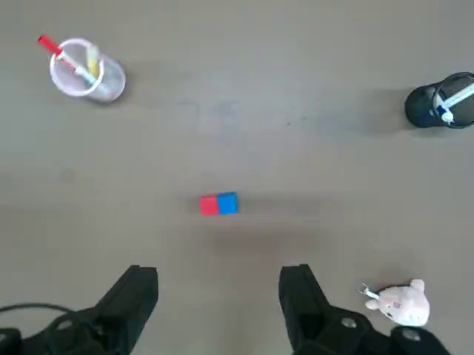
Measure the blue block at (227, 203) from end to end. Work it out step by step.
True size ~ 4.1 cm
Endpoints: (226, 192), (228, 213)
Size in pixels = sqrt((228 - 226)**2 + (213 - 192)**2) = 21 px
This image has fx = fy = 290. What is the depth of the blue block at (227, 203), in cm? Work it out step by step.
Depth = focal length * true size / size in pixels = 290 * 4.1 / 21 = 56.6 cm
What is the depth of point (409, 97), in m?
0.557
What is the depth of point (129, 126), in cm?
58.7
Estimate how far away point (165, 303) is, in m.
0.633
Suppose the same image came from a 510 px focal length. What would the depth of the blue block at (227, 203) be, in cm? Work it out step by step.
Depth = focal length * true size / size in pixels = 510 * 4.1 / 21 = 99.6 cm
